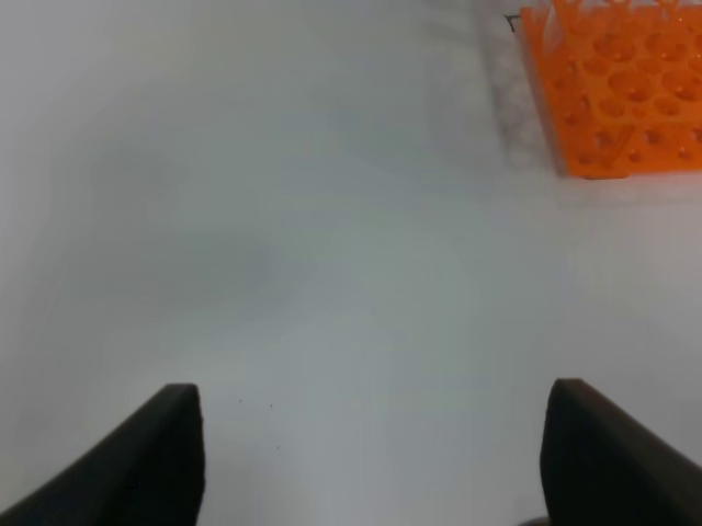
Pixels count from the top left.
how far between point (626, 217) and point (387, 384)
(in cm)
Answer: 20.0 centimeters.
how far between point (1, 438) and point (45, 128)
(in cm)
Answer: 21.1 centimeters.
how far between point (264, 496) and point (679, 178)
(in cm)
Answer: 34.2 centimeters.
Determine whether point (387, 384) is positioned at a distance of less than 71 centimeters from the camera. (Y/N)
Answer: Y.
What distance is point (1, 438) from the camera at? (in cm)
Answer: 33.0 centimeters.
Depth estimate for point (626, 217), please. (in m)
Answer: 0.436 meters.
